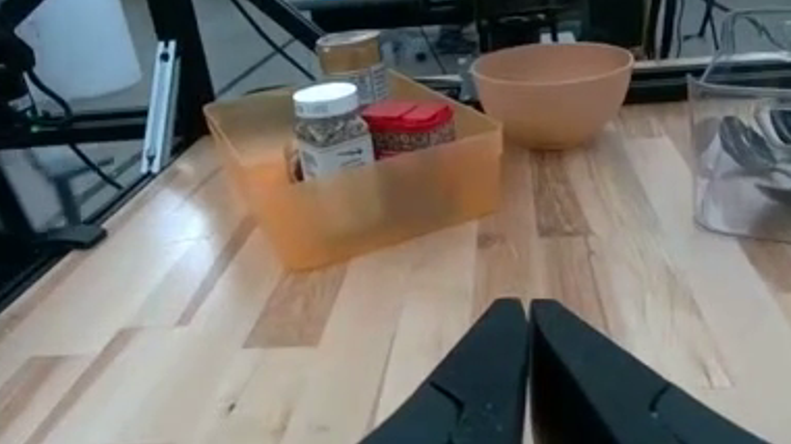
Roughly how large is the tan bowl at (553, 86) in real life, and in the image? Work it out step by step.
Actual size ≈ 12.6 cm
Opposite edges: (481, 99), (625, 93)
Size in pixels = sqrt((625 - 481)^2 + (99 - 93)^2) = 144 px
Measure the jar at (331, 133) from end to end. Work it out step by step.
Actual size ≈ 5.9 cm
Opposite edges: (319, 86), (340, 168)
Size in pixels = sqrt((340 - 319)^2 + (168 - 86)^2) = 85 px
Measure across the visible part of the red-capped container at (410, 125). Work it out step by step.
Actual size ≈ 5.9 cm
Opposite edges: (372, 132), (451, 113)
Size in pixels = sqrt((451 - 372)^2 + (132 - 113)^2) = 81 px
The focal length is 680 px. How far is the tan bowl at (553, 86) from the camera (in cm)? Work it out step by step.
Distance = focal length * actual size / size in pixels = 680 * 12.6 / 144 = 59.5 cm
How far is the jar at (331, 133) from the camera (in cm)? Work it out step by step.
Distance = focal length * actual size / size in pixels = 680 * 5.9 / 85 = 47.2 cm
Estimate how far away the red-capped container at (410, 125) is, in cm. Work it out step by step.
Distance = focal length * actual size / size in pixels = 680 * 5.9 / 81 = 49.5 cm
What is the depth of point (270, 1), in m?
0.74
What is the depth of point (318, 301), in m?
0.43
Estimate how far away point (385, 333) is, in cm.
39.5
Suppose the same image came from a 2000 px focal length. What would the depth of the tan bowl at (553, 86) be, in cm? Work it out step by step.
Distance = focal length * actual size / size in pixels = 2000 * 12.6 / 144 = 175.0 cm
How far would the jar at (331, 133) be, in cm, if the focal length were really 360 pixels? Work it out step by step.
Distance = focal length * actual size / size in pixels = 360 * 5.9 / 85 = 25.0 cm
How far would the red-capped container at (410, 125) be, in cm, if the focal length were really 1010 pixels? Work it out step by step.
Distance = focal length * actual size / size in pixels = 1010 * 5.9 / 81 = 73.6 cm
